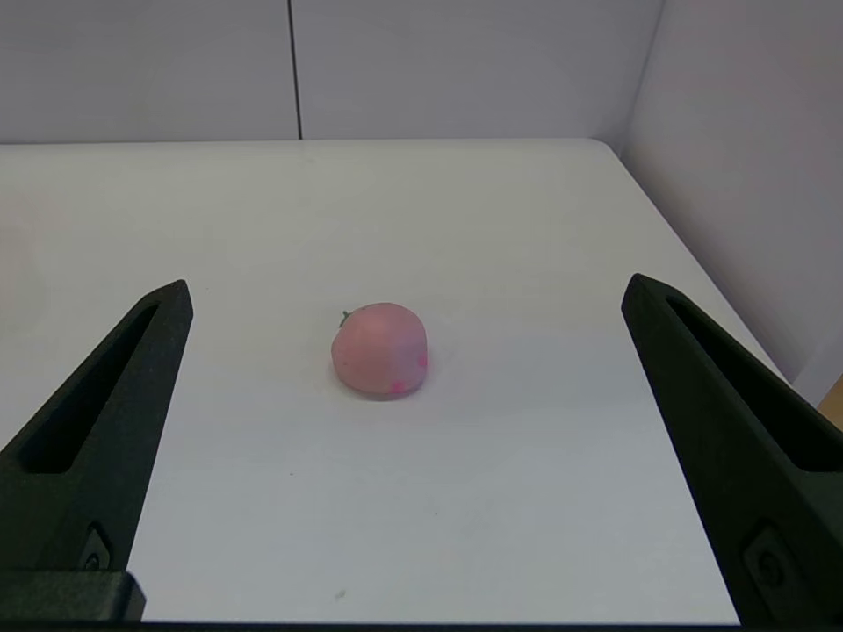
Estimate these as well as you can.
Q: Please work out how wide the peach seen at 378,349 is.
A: 5.9 centimeters.
